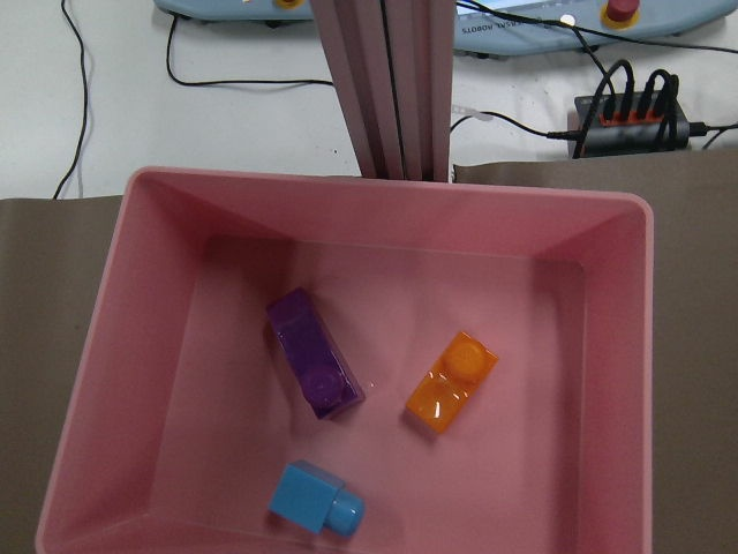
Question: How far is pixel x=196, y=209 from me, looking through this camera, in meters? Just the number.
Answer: 0.398

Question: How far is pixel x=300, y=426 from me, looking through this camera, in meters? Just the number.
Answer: 0.389

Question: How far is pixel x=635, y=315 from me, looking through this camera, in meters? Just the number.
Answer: 0.294

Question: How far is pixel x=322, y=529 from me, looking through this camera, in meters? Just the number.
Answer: 0.345

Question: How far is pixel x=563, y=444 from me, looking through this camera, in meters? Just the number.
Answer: 0.363

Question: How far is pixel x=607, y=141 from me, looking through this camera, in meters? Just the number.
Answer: 0.500

